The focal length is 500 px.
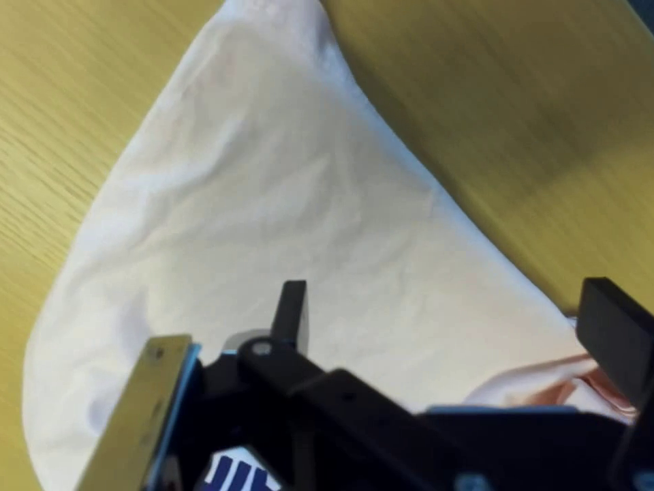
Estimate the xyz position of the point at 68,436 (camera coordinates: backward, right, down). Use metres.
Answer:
(-0.276, -0.138, 0.102)

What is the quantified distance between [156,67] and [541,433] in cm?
20.6

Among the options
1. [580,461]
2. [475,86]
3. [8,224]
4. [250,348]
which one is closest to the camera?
[580,461]

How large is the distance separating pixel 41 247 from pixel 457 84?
0.703 feet

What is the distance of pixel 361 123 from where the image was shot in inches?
8.78

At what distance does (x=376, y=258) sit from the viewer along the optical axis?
0.811 feet

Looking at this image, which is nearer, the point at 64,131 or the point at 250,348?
the point at 250,348

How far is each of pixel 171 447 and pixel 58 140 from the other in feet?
0.636

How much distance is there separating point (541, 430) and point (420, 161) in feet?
0.524

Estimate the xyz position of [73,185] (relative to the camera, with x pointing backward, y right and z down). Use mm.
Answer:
(-243, -119, -28)

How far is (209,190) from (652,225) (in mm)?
215

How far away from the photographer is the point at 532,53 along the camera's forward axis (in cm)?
21.0

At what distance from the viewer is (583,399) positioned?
0.259 meters

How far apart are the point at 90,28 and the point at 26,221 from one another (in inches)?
3.87

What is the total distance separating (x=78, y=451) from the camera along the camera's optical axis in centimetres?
28.0

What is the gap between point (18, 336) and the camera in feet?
0.907

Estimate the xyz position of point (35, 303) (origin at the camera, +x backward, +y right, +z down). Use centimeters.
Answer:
(-26.9, -15.0, 3.0)

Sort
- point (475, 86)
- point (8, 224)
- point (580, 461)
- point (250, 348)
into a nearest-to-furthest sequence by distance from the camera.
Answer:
point (580, 461) < point (250, 348) < point (475, 86) < point (8, 224)

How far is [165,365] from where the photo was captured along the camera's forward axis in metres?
0.108

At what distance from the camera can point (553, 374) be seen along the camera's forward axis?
0.260 metres

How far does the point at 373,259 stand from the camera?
24.8cm

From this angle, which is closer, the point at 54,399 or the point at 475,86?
the point at 475,86

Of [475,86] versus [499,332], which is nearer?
[475,86]
